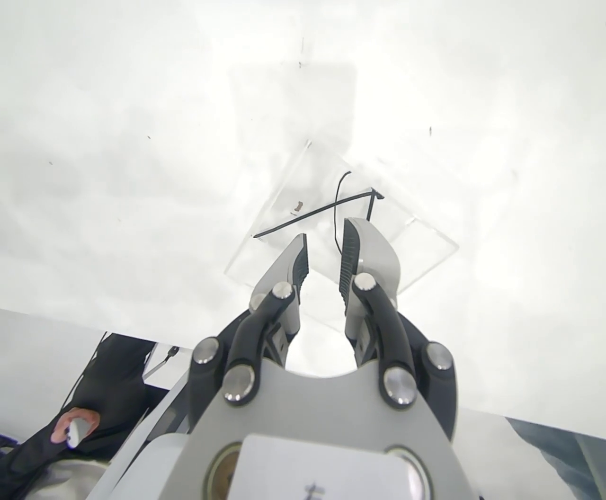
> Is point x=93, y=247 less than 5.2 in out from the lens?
no
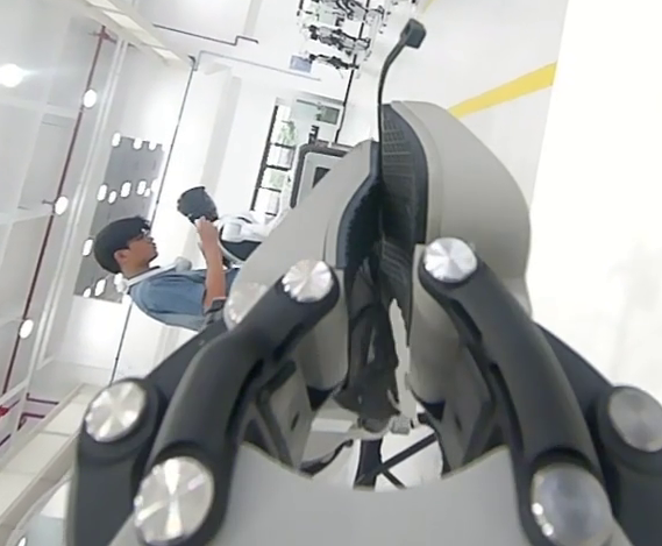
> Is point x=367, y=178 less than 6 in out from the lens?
yes
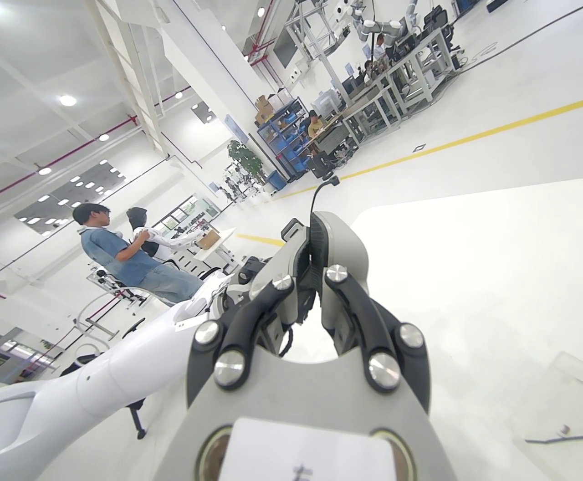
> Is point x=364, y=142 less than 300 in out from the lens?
yes
